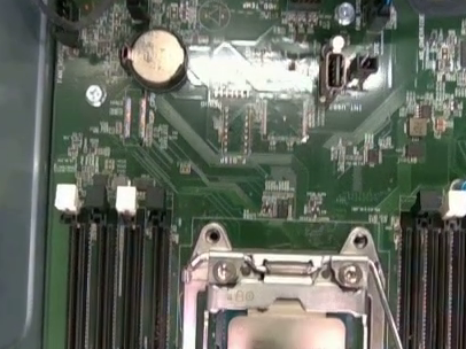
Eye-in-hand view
**For the cpu, the stationary target, which direction must the round silver battery be moved horizontally in the image?**
right

**In terms of width, is the round silver battery larger than 1 centimeter?**
Yes

**Should the round silver battery go down or up in the frame in order to reach the cpu?**
down

